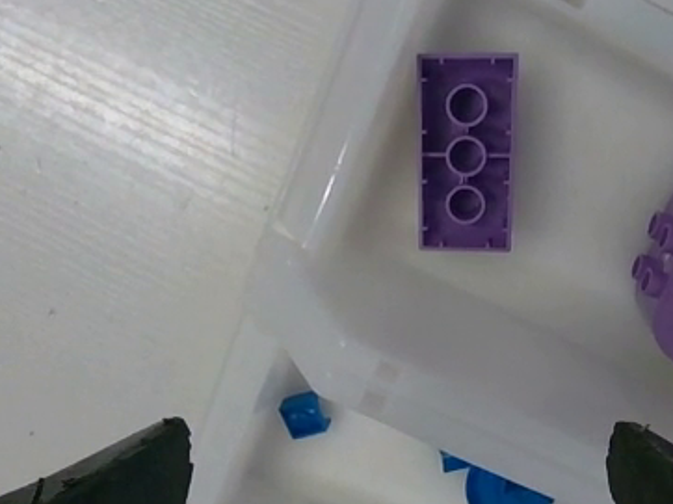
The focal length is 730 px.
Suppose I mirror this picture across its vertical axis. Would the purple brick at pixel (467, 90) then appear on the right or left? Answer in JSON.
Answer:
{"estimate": "left"}
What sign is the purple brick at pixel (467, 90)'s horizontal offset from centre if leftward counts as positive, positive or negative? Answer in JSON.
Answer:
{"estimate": "negative"}
